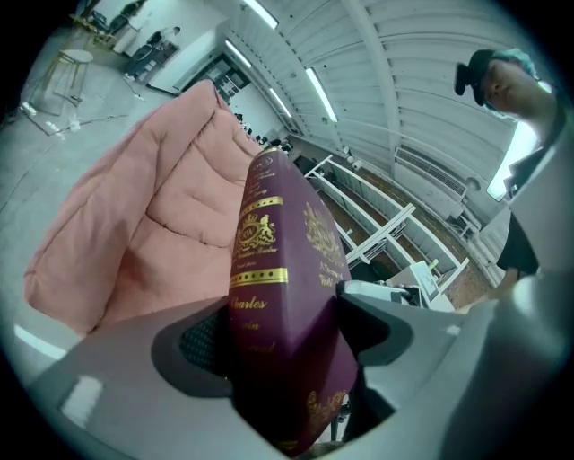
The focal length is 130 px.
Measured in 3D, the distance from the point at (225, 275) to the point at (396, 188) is 3080 millimeters.
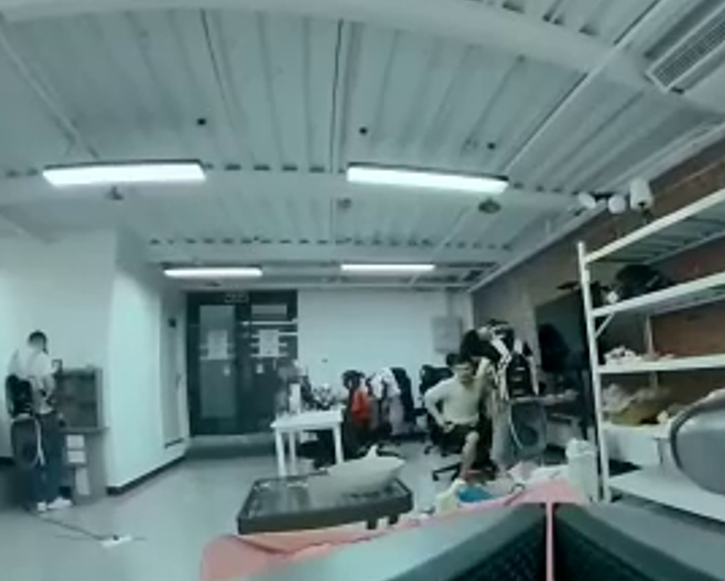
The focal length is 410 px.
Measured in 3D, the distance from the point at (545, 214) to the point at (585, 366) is 2028 millimeters.
